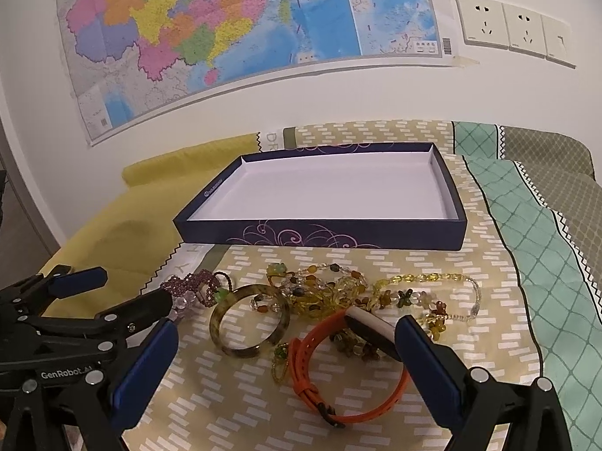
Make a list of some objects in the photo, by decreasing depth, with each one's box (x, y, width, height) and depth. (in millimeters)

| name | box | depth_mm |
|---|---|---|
| dark blue box lid | [174, 143, 293, 107] | 191 |
| yellow beaded bracelet | [362, 273, 120, 68] | 151 |
| orange fitness band | [287, 307, 123, 120] | 147 |

